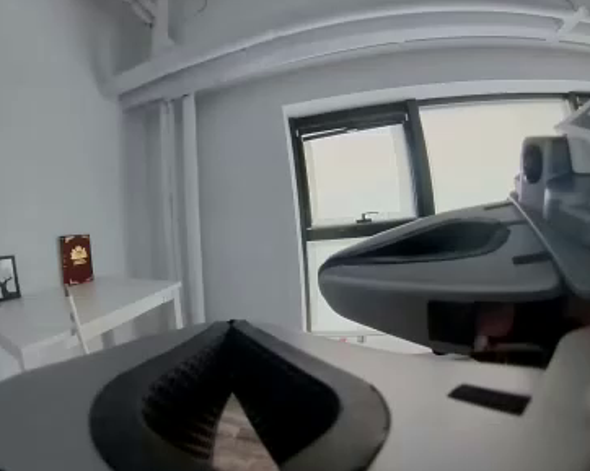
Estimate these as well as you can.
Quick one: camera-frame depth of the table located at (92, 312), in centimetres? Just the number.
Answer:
68.9
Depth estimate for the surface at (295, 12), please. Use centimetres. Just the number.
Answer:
100.4
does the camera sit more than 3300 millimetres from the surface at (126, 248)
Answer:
No.
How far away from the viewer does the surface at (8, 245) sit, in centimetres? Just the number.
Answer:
63.6
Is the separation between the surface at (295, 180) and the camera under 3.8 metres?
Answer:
Yes.
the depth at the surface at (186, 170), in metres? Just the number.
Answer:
1.448
